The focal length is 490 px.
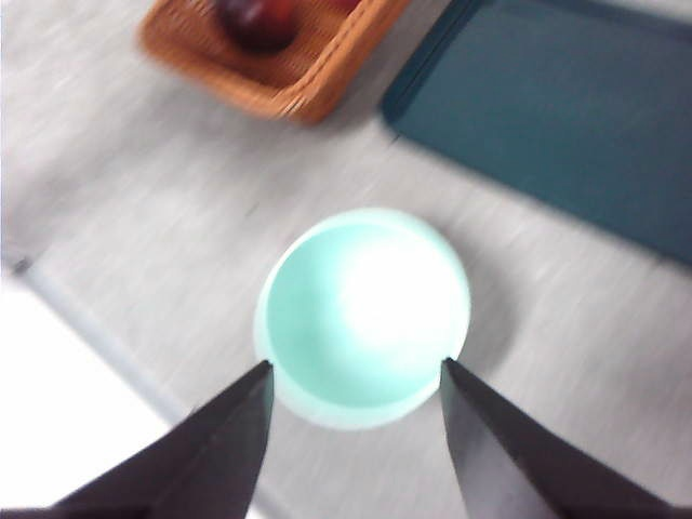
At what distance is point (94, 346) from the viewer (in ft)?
1.27

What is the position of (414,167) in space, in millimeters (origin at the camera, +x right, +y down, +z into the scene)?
(43, -66, 352)

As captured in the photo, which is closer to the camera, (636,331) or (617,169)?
(636,331)

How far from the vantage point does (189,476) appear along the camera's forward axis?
0.246 feet

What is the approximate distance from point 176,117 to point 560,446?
1.456 feet

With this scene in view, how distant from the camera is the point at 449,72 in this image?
1.210ft

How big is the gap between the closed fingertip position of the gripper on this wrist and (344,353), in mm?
192

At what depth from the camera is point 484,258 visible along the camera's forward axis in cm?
31.3

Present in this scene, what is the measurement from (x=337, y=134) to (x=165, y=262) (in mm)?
171

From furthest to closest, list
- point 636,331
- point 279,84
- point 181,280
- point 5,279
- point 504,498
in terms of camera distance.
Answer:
point 5,279
point 279,84
point 181,280
point 636,331
point 504,498

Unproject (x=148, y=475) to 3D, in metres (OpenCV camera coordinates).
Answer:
(-0.031, 0.033, 0.074)

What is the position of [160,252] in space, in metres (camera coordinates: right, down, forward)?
(-0.158, -0.005, 0.397)

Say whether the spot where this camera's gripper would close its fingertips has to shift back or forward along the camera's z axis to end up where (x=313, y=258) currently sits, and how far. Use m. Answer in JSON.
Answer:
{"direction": "forward", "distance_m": 0.180}

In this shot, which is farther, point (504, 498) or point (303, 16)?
point (303, 16)

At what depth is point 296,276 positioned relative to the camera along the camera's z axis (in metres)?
0.30

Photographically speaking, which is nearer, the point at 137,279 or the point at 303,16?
the point at 137,279

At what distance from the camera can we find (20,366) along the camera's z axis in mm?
401

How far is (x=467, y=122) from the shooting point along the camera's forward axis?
34.9 centimetres

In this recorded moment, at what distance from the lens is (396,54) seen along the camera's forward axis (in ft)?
1.29

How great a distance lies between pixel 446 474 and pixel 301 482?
0.09 meters

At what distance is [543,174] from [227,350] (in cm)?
24.6

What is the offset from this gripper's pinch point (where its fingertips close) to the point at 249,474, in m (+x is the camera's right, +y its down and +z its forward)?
(-0.023, 0.016, -0.021)

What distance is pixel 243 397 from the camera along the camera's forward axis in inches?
3.94

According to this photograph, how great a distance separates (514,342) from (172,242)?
272 mm

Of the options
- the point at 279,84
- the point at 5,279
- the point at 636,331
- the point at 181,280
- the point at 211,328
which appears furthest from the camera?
the point at 5,279

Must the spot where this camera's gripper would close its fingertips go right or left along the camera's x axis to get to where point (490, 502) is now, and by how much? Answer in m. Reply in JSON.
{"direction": "right", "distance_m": 0.024}

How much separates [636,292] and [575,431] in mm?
86
